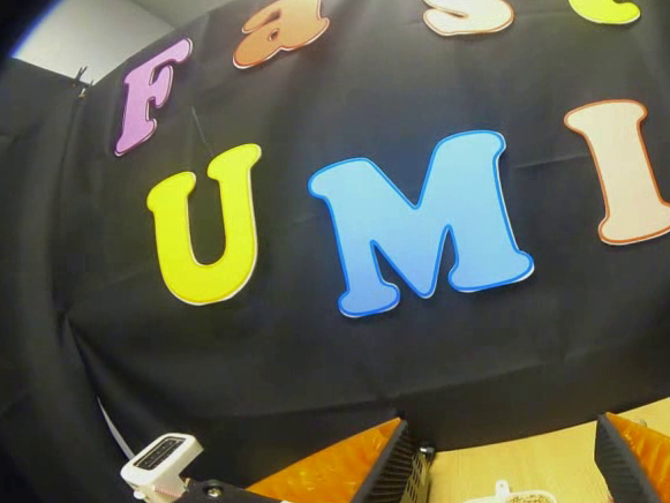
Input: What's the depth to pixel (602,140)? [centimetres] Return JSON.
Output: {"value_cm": 49.1}
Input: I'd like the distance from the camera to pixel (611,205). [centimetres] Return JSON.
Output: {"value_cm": 49.1}
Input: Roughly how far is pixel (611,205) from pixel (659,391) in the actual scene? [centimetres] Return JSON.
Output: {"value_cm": 44.3}
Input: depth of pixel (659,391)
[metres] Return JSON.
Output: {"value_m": 0.455}
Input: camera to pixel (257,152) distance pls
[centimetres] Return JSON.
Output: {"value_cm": 68.8}
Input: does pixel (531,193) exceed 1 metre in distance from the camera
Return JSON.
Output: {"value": false}
